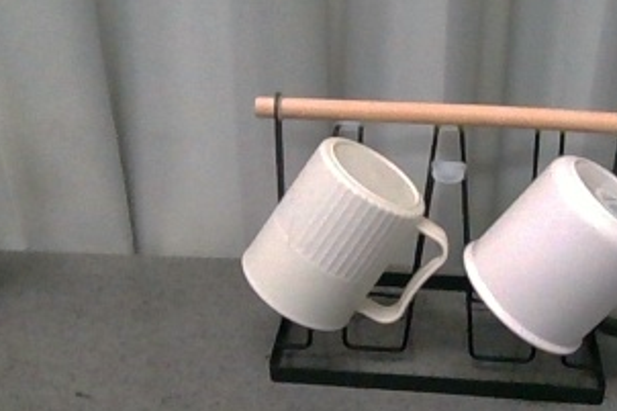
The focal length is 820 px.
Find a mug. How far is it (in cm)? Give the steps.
Location: (327, 244)
Endpoints: (295, 322), (404, 171)
Size in pixels = sqrt((404 - 295)^2 + (322 - 171)^2) = 186 px
True size: about 11.7 cm
Distance from the camera = focal length * true size / size in pixels = 820 * 11.7 / 186 = 51.6 cm
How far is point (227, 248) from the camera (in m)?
0.704
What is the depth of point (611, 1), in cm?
58.3
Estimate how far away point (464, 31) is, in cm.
60.4
